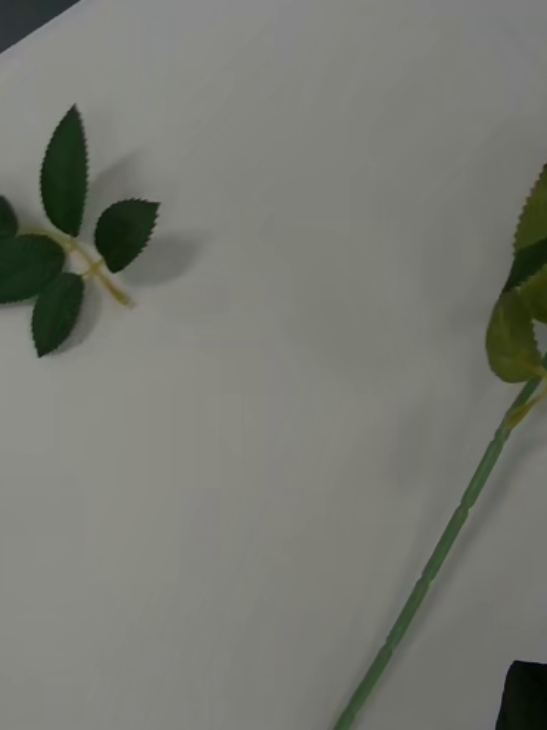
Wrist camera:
(1) between the point at (525, 252) and the point at (195, 70) which is further from camera
Solution: The point at (195, 70).
(2) need distance the point at (313, 219) to the point at (478, 235)
Solution: 7.9 centimeters.
(3) what depth is the point at (0, 235) at
Solution: 30.1 centimeters.
(4) Give me the direct distance from the point at (525, 252) to the point at (195, 70).
Solution: 20.1 centimeters.
